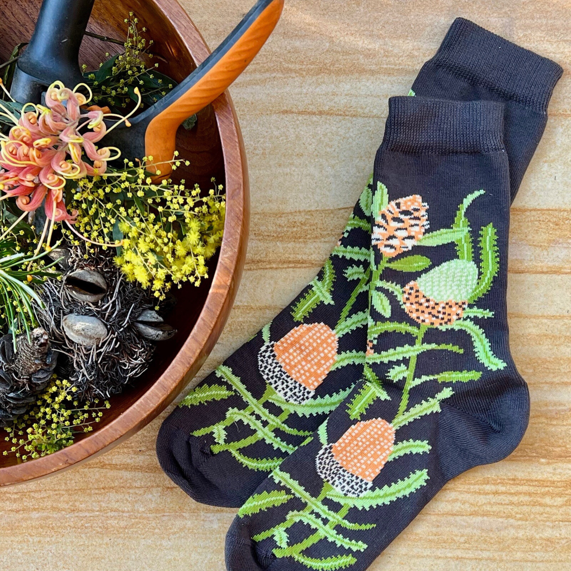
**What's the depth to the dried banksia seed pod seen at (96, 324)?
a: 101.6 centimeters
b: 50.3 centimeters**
b

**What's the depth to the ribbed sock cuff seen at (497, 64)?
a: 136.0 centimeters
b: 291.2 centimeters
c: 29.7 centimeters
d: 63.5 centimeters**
d

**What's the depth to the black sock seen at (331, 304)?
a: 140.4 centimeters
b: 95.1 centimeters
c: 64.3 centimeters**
c

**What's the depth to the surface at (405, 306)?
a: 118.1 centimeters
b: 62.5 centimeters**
b

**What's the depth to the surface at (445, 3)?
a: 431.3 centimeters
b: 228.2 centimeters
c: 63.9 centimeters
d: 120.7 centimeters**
c

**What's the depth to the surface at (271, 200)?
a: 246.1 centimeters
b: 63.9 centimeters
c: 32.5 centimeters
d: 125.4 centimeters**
b

